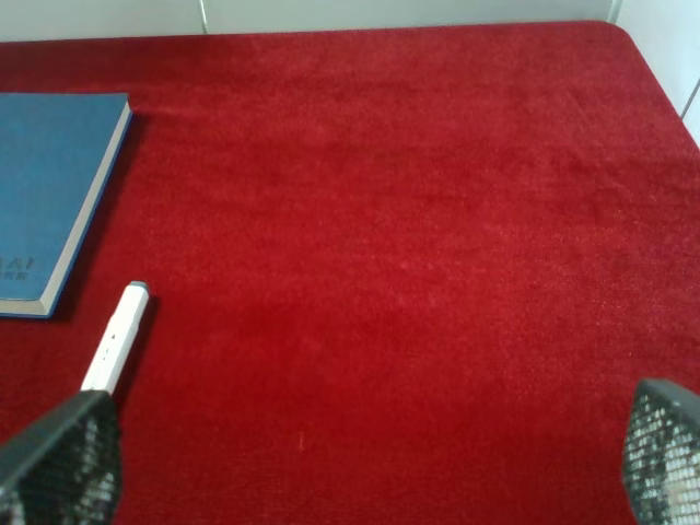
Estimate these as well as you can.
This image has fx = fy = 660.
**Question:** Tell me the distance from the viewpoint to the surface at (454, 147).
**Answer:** 51.2 centimeters

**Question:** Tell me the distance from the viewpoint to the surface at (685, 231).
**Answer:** 44.7 centimeters

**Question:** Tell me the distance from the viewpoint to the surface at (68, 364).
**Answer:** 39.6 centimeters

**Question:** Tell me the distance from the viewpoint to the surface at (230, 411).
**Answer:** 37.2 centimeters

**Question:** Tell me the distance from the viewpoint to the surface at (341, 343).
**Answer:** 39.8 centimeters

